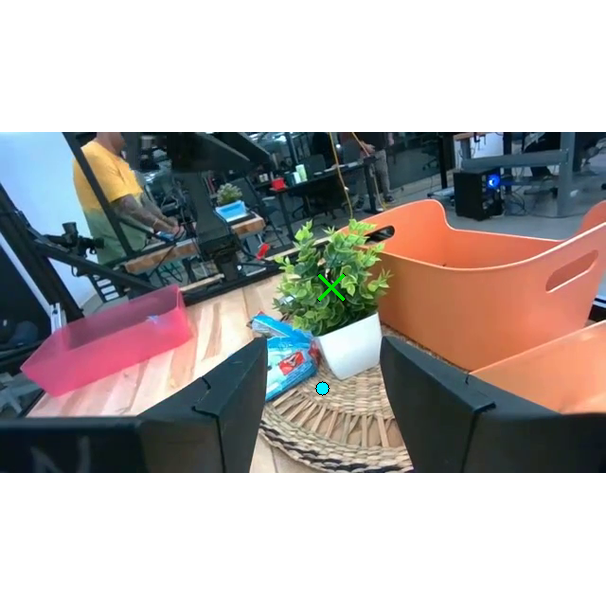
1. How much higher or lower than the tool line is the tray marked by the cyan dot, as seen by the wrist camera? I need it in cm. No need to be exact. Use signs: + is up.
-15
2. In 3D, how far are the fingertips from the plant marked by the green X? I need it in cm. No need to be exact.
18
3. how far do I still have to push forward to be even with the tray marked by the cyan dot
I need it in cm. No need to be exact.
19
